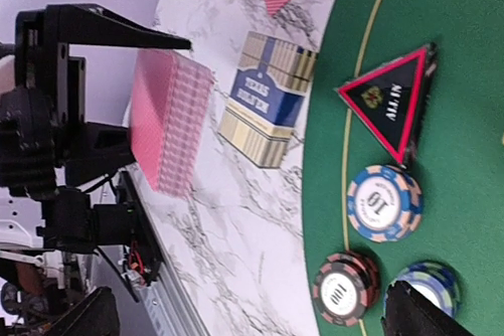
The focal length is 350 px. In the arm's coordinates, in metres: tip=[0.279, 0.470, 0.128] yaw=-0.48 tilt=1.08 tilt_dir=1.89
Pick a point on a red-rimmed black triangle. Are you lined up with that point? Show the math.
Red-rimmed black triangle: pixel (388, 96)
Spot straight below the gripper: (421, 256)
Offset right in the image ≈ -0.007 m
Offset up in the image ≈ 0.085 m
Image right, in the arm's axes = (cos(yaw), sin(yaw)) = (cos(-0.48), sin(-0.48)) = (0.887, -0.462)
Image up, in the arm's axes = (-sin(yaw), cos(yaw)) = (0.462, 0.887)
Move = offset right × image right + offset up × image up = -0.007 × (0.887, -0.462) + 0.085 × (0.462, 0.887) = (0.033, 0.079) m
New position = tip + move = (0.279, 0.470) + (0.033, 0.079) = (0.312, 0.549) m
Distance to move = √(0.033² + 0.079²) = 0.086 m
Lined up (within 0.02 m)? 0.086 ≥ 0.02, so no
